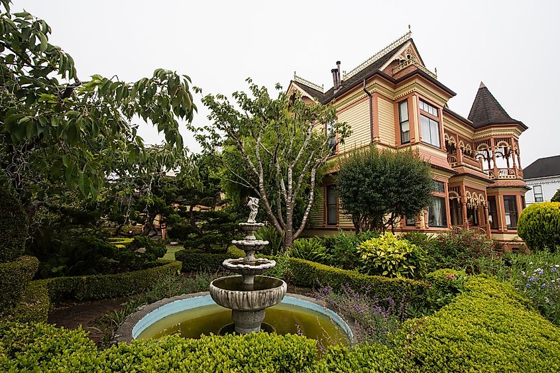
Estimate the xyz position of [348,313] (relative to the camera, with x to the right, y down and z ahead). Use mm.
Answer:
(1354, 2511, 5371)

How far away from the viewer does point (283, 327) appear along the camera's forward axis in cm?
515

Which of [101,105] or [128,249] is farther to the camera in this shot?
[128,249]

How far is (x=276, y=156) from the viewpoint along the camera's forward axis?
450 inches

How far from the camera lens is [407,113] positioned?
13.7 metres

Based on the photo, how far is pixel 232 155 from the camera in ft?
43.0

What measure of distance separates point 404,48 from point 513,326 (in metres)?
16.3

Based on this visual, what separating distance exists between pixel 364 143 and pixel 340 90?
13.2ft

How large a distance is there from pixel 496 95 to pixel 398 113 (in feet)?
56.7

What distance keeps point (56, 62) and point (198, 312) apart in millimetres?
5012

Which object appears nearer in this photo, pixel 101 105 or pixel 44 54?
pixel 101 105

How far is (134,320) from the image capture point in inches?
186

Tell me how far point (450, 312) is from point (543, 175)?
5120cm

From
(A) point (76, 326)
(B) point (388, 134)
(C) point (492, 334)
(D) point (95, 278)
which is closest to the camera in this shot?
(C) point (492, 334)

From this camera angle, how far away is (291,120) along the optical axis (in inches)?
500

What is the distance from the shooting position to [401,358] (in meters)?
2.62

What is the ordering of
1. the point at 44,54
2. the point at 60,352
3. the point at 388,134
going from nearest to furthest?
1. the point at 60,352
2. the point at 44,54
3. the point at 388,134

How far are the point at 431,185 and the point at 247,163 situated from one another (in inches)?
304

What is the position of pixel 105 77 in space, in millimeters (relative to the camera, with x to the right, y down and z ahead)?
(-1763, -1095, 2729)

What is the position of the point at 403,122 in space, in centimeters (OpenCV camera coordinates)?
(637, -329, 1398)

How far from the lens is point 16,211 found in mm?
4543

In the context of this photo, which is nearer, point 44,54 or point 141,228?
point 44,54

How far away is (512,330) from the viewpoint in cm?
306
